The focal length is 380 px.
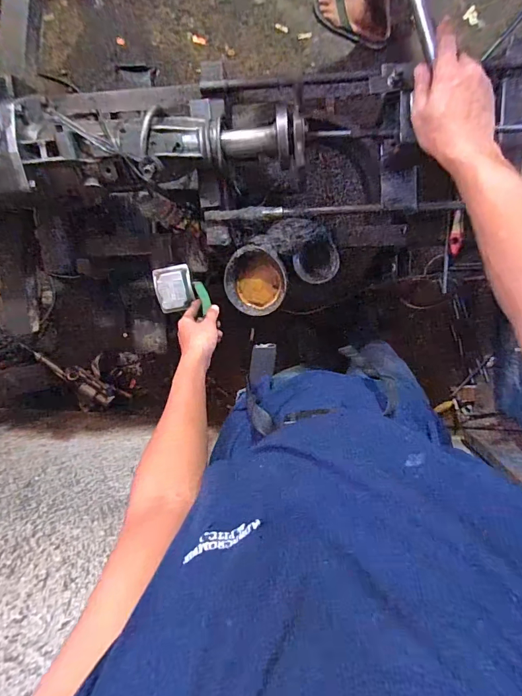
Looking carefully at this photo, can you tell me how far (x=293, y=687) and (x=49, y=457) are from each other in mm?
1185

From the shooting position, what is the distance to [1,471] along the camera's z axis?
1053 millimetres

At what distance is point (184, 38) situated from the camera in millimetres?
1269

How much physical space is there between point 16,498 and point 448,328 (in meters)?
1.37

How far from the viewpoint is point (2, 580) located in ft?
2.33

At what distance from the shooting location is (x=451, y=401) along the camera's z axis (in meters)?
1.37

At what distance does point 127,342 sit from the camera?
58.53 inches

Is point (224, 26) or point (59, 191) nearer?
point (59, 191)

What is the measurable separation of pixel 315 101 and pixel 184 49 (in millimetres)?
876

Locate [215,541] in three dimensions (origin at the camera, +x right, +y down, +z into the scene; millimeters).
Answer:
(-31, 130, 260)

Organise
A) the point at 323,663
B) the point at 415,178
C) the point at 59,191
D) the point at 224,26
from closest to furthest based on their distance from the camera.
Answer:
the point at 323,663 < the point at 415,178 < the point at 59,191 < the point at 224,26

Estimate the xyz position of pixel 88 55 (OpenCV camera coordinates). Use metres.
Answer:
(-0.597, -1.012, 1.327)

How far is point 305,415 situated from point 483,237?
10.09 inches

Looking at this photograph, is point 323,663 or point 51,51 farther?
point 51,51

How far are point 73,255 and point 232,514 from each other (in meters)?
0.74

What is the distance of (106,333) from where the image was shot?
1.46 m

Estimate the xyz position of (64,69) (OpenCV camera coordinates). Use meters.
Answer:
(-0.683, -0.971, 1.334)

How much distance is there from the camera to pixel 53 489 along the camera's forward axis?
100.1 cm

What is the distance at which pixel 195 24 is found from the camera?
125.3 cm

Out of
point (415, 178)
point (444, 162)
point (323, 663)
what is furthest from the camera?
point (415, 178)

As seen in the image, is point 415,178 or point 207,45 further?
point 207,45

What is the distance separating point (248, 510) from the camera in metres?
0.28

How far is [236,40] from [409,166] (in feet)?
3.37
